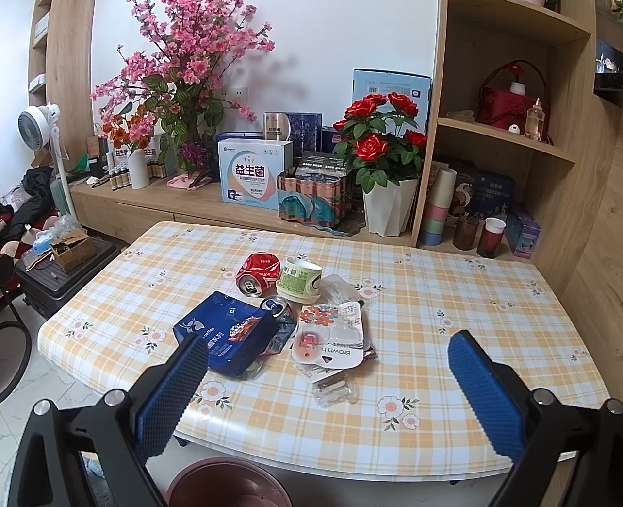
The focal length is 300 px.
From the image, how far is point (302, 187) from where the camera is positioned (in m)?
0.887

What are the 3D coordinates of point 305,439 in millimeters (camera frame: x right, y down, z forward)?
(-12, 252, 350)

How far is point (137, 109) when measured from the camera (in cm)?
112.6

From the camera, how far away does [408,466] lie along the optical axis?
311mm

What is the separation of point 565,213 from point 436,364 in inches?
23.22

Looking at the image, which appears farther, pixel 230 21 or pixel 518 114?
pixel 230 21

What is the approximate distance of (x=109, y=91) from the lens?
876 millimetres

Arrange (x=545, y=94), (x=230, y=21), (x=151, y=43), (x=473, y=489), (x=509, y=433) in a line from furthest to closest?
(x=151, y=43), (x=230, y=21), (x=545, y=94), (x=473, y=489), (x=509, y=433)

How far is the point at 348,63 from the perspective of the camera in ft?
3.169

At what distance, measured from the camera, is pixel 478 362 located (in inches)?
3.35

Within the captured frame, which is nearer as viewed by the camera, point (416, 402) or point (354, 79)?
point (416, 402)

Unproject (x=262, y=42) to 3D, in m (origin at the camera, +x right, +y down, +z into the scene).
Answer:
(-0.185, -0.739, 0.850)

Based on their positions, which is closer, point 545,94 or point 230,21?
point 545,94

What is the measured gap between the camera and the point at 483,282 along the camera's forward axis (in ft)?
2.152

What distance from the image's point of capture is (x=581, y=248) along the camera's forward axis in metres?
0.608

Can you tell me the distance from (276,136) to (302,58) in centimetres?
36.1

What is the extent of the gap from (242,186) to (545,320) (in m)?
1.034

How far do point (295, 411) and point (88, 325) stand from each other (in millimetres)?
469

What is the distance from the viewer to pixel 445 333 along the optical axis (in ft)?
1.695

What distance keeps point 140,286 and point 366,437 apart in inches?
22.25

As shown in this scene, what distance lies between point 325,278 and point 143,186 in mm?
1184

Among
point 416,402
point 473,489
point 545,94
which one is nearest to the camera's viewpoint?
point 416,402

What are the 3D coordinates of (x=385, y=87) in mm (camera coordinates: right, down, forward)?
(247, -567, 887)
